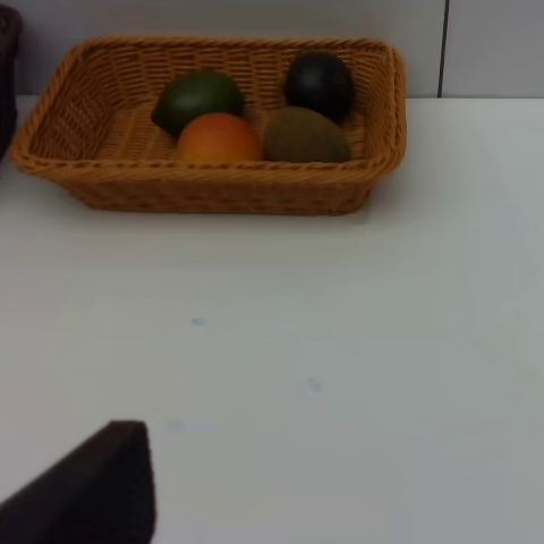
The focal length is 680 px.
Quick question, how long is the orange basket located at [217, 187] (inches)? Return JSON. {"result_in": 10.5}
What's the distance from my viewpoint to the orange basket located at [217, 187] (inches)? Return JSON. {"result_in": 18.3}
